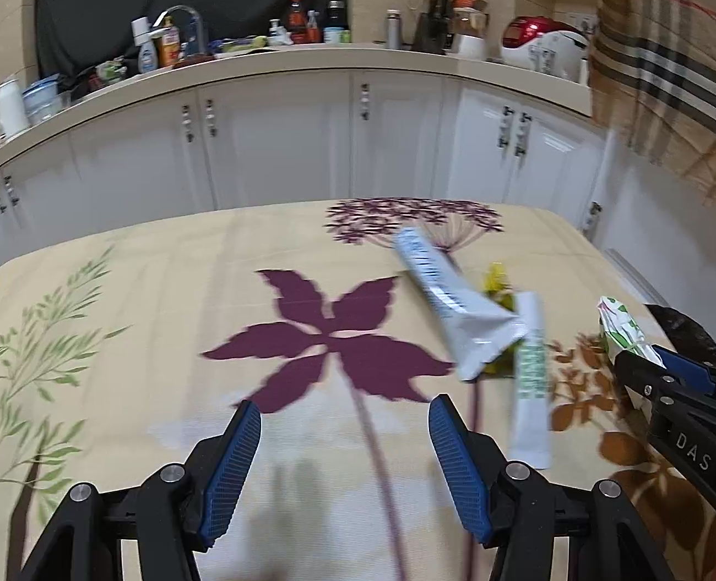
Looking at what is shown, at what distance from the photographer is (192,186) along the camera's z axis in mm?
908

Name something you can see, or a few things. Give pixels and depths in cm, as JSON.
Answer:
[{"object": "tablecloth", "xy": [130, 305], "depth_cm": 20.7}]

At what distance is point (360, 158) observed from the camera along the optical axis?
1.011 meters

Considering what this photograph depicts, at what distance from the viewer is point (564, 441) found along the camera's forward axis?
13.5 cm

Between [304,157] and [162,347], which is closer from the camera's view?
[162,347]

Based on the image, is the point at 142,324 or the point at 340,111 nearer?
the point at 142,324

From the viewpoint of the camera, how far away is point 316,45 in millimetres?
1172

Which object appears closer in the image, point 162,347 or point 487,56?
point 162,347

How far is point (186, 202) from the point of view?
93.3 centimetres

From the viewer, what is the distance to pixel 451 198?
1.138 m

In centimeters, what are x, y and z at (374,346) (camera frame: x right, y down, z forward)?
(0.9, 3.1, 18.5)

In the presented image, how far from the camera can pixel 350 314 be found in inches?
8.02

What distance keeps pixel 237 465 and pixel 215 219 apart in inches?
10.61

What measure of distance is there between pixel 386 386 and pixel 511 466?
0.095 meters

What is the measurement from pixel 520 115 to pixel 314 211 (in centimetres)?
68.0

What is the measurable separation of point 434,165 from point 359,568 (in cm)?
115.3

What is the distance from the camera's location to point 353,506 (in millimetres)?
117

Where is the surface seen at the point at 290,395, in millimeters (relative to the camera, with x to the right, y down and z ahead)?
(-33, 51, 158)
